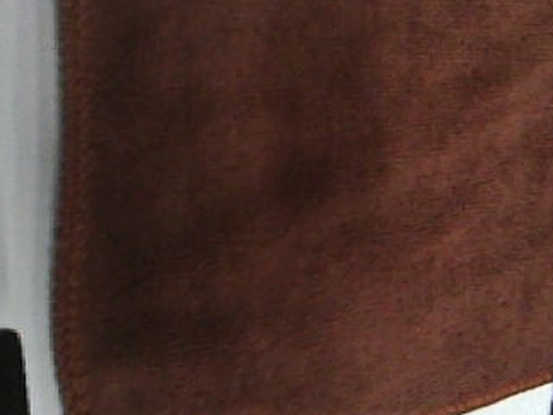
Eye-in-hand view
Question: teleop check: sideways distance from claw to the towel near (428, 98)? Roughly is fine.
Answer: Right by 3 centimeters.

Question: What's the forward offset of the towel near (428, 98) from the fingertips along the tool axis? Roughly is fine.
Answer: 7 centimeters.

